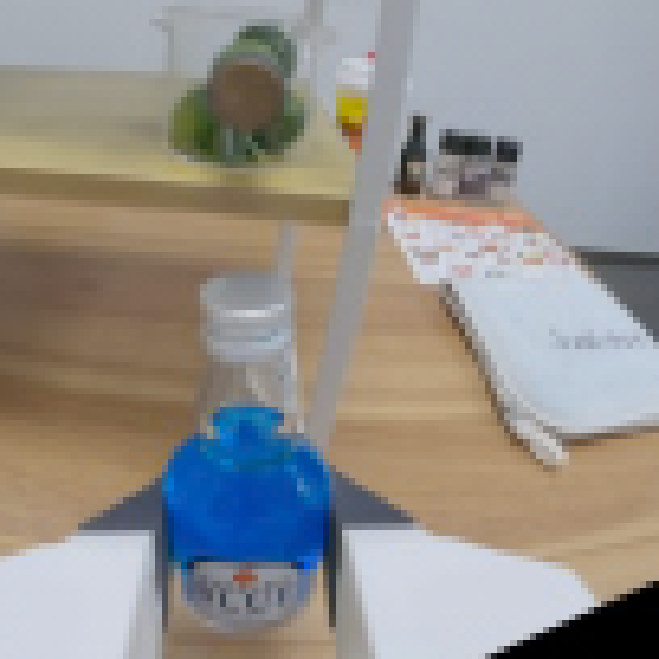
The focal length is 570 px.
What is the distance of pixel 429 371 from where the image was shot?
1.267 ft

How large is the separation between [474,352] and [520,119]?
1.994m

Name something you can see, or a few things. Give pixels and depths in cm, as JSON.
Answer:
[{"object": "white notebook", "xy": [571, 358], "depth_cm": 38.7}]

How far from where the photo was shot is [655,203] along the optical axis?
96.39 inches

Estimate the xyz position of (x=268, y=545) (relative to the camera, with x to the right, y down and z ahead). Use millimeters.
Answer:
(-10, 44, 107)

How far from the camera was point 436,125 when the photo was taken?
80.78 inches

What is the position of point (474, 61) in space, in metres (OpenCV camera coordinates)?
(0.587, -0.975, 1.924)

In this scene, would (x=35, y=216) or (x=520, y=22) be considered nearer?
(x=35, y=216)

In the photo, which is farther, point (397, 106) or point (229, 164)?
point (229, 164)

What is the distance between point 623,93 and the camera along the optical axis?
208.9cm

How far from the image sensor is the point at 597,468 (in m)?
0.324

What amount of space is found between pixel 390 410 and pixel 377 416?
0.038 feet

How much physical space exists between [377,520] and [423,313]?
353mm

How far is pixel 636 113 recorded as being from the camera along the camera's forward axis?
7.054 feet

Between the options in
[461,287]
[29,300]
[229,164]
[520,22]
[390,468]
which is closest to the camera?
[229,164]

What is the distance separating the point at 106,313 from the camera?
1.226ft

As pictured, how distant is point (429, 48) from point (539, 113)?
22.10 inches

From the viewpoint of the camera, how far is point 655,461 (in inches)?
12.98
